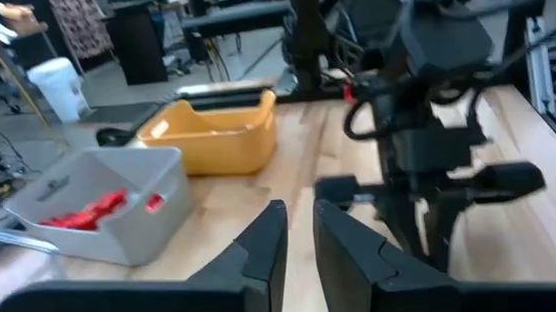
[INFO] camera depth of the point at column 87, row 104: 160.6 inches.
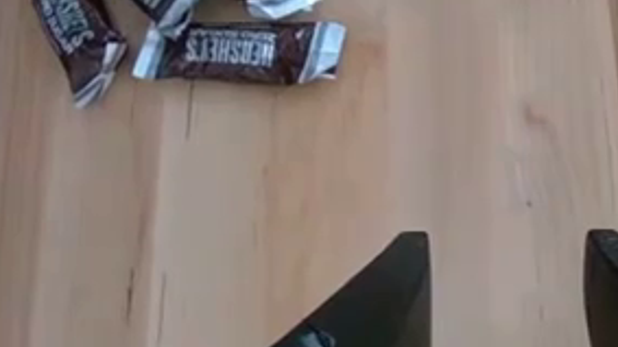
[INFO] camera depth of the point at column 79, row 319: 11.1 inches.
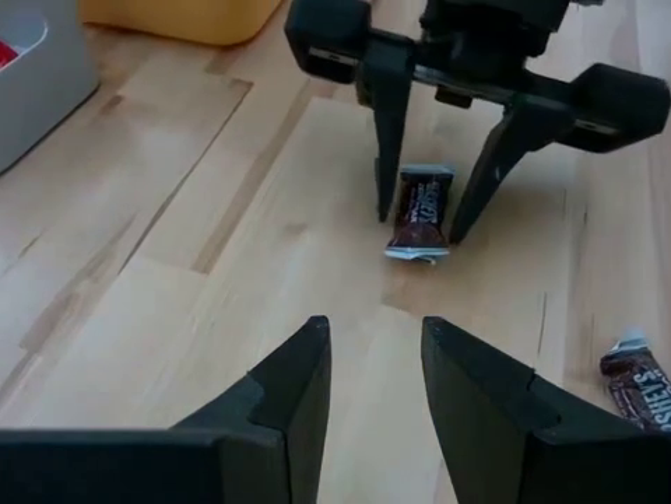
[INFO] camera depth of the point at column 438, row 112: 12.1 inches.
